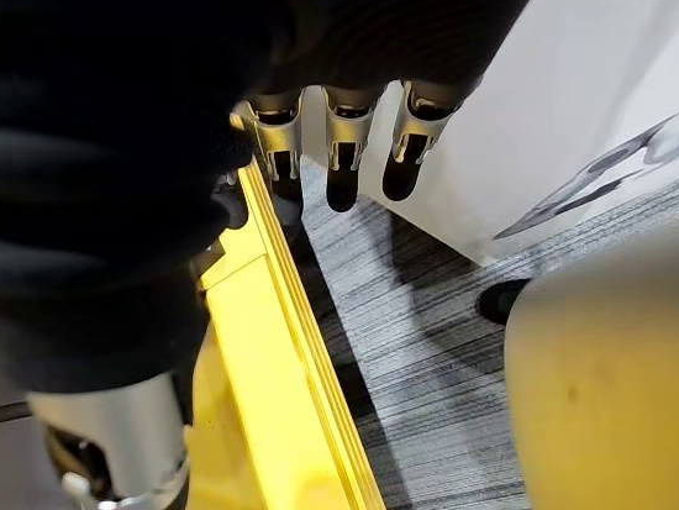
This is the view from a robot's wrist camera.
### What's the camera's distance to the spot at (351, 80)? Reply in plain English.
The camera sees the spot at (351, 80) at a depth of 7.3 centimeters.

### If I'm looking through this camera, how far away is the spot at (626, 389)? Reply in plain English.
As far as I can tell, the spot at (626, 389) is 12.8 centimeters from the camera.

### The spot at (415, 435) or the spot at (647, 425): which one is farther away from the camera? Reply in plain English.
Ranking the spot at (415, 435) and the spot at (647, 425) by depth, the farther comes out as the spot at (415, 435).

